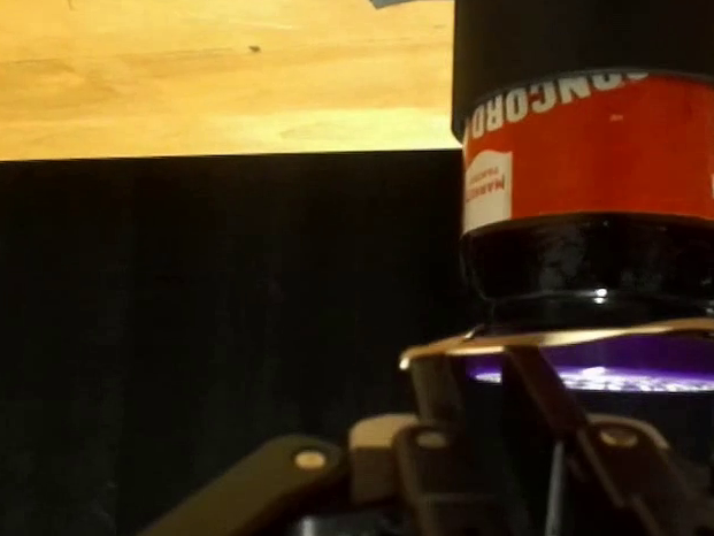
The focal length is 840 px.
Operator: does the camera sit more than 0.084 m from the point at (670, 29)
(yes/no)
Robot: yes
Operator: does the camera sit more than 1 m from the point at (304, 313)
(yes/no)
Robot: no
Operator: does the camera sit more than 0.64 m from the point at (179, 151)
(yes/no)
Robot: no
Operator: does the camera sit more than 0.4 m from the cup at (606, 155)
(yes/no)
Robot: no
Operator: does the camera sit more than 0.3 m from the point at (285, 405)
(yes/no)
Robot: yes
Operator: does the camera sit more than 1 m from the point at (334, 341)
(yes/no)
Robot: no
